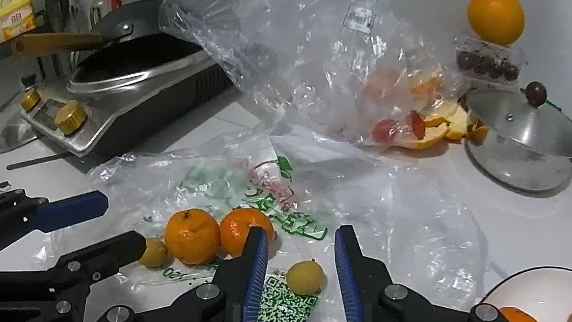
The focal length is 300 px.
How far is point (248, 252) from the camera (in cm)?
10.0
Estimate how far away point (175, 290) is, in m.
0.197
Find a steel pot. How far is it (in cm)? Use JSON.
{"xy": [530, 147], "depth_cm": 24.0}
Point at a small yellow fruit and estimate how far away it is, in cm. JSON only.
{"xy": [306, 278], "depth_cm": 18.9}
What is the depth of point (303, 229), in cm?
24.8
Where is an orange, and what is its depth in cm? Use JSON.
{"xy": [191, 236], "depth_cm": 20.2}
